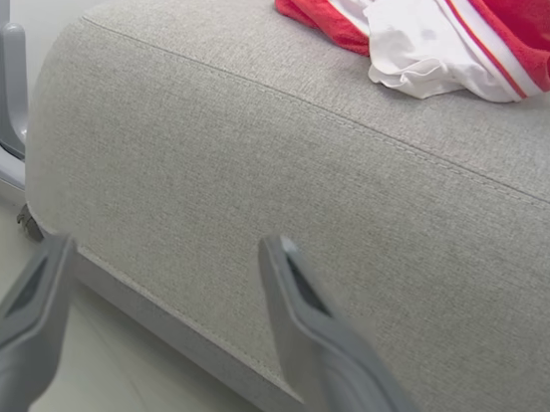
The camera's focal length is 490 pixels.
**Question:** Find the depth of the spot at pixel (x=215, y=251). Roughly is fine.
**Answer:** 15 inches

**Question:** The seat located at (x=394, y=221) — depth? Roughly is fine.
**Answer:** 13 inches

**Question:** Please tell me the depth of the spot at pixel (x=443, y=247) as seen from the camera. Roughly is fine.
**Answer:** 12 inches

